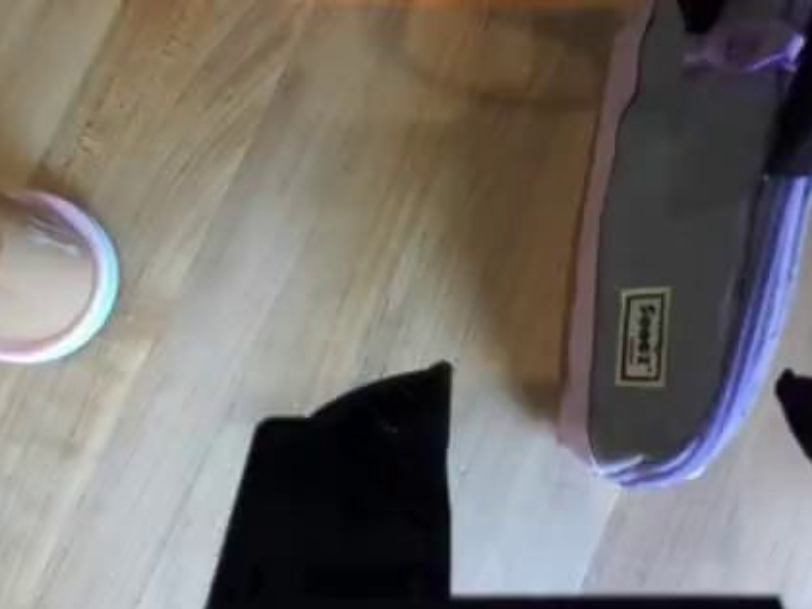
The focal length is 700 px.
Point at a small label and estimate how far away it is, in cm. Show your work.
Position in the image: (646, 300)
Opposite edges: (641, 384), (646, 288)
Size in pixels = √((646 - 641)² + (384 - 288)²) = 96 px
Real size ≈ 3.8 cm
Depth = focal length × real size / size in pixels = 700 × 3.8 / 96 = 27.7 cm
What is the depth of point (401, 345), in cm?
33.2
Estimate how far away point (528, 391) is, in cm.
32.9
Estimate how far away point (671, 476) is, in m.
0.259
